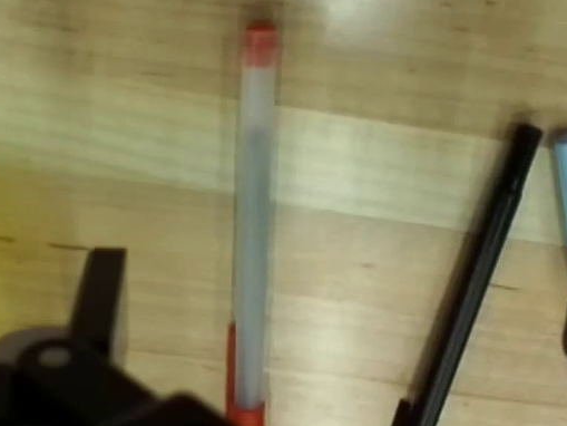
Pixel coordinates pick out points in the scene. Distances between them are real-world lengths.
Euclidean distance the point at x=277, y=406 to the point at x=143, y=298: 5.4 cm.
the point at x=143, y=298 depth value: 23.0 cm.
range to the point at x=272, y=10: 20.2 cm.
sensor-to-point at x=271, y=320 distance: 23.6 cm.
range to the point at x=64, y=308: 22.9 cm.
